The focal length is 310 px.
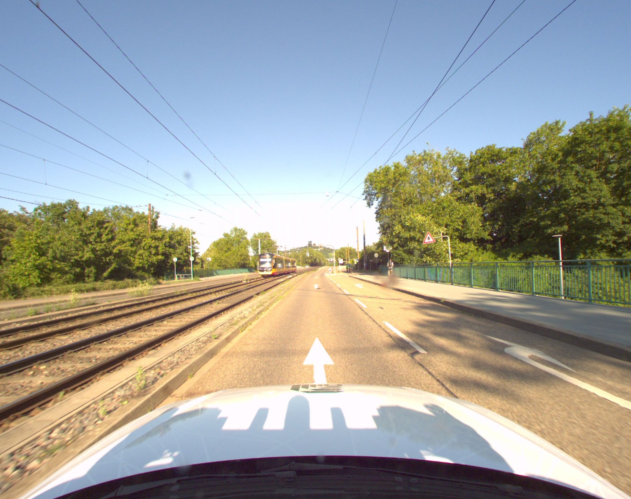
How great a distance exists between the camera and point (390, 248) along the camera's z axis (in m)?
36.5

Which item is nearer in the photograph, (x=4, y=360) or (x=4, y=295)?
(x=4, y=360)

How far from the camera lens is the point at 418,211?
129 feet

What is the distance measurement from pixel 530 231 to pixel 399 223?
16126 mm

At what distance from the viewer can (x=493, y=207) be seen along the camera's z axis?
130 ft

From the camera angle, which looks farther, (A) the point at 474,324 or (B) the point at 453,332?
(A) the point at 474,324

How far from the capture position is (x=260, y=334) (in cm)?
700

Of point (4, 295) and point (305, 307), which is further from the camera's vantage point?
point (4, 295)

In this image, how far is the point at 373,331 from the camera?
23.6ft

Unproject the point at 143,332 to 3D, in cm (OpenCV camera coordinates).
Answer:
(-429, 206, 773)

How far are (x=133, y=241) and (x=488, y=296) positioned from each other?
1744 inches

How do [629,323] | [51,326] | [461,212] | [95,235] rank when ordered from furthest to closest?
[461,212] > [95,235] > [51,326] > [629,323]

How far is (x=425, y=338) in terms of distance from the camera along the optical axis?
640cm

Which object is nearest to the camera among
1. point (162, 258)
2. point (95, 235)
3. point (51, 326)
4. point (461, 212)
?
point (51, 326)

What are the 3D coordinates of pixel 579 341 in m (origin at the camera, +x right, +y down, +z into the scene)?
(4.87, 1.68, 5.78)

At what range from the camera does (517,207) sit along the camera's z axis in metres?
40.8

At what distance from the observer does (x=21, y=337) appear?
7.77 m

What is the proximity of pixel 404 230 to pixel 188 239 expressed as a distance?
31896 mm

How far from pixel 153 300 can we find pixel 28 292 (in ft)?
30.4

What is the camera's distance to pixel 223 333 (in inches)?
252

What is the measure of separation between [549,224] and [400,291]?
25039 millimetres

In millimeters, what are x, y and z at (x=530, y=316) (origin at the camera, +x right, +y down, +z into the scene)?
(5312, 1646, 7774)

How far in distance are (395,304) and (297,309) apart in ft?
12.9
